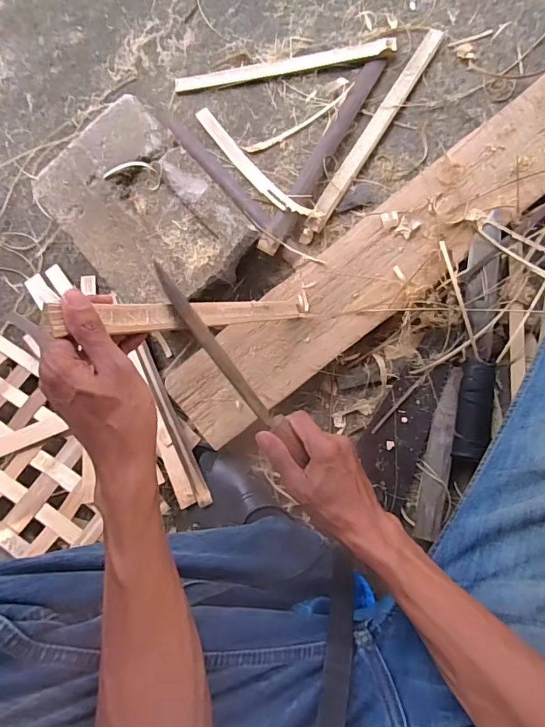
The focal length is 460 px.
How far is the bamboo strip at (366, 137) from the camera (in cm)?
67.1
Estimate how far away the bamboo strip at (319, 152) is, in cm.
67.1
